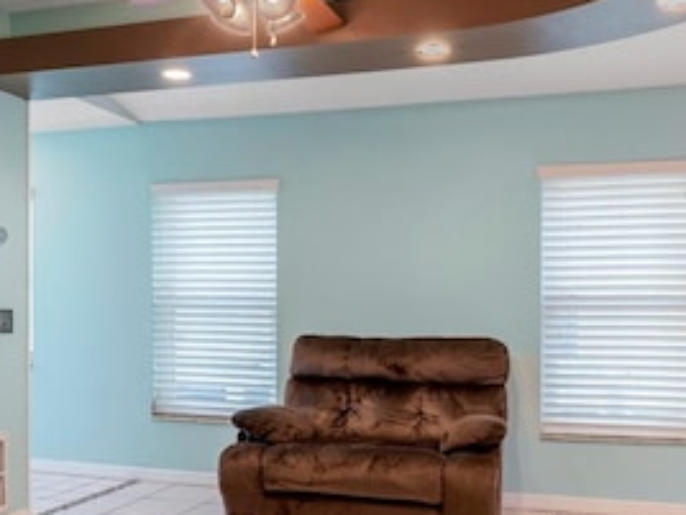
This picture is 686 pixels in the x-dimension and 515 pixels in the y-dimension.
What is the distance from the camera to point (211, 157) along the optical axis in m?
5.08

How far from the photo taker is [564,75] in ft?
13.3

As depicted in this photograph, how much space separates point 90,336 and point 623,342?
3.61 m

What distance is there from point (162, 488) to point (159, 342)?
1.00 m

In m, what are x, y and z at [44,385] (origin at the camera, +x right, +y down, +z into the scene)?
(-2.18, 0.96, 5.39)

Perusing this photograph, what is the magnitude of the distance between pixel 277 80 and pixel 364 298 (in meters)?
1.45

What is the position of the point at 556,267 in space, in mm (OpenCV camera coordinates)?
(1285, 74, 4385)

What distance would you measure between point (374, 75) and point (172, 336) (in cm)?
228

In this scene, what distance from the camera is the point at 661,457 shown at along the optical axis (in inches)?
162

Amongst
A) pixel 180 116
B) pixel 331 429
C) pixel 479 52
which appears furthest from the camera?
pixel 180 116

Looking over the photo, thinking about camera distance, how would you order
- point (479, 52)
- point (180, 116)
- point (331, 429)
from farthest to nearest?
point (180, 116)
point (331, 429)
point (479, 52)

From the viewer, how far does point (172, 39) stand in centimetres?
362

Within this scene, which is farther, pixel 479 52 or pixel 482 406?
pixel 482 406

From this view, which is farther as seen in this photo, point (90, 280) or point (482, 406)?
point (90, 280)

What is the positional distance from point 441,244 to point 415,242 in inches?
6.4

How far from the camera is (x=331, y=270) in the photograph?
4786 mm

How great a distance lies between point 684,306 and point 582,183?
920 mm

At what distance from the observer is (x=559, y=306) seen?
4.37 m

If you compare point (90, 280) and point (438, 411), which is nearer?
point (438, 411)

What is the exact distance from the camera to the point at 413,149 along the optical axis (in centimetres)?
466

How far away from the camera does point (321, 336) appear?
454 cm

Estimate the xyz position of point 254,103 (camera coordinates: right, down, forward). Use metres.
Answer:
(-0.55, -0.95, 4.75)

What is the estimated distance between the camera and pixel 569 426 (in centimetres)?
429
